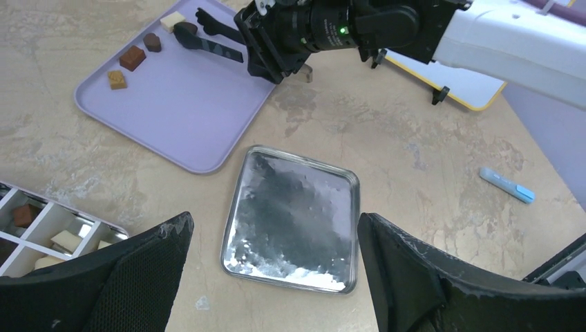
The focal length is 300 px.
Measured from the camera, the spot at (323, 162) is 18.9in away.
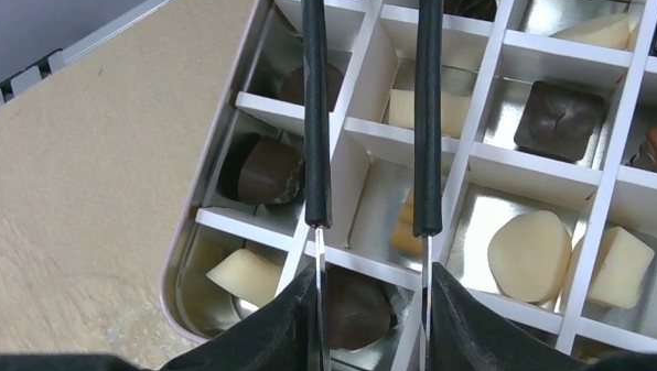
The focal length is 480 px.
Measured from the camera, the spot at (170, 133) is 10.2in away.
